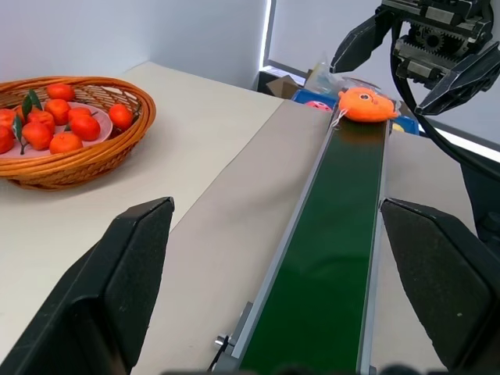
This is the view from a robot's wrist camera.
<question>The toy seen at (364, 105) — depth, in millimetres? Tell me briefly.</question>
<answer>The range from the camera to the toy seen at (364, 105) is 495 millimetres.</answer>
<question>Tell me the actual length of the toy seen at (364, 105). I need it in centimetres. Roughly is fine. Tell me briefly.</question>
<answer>Measured along its longest side, the toy seen at (364, 105) is about 9 centimetres.</answer>
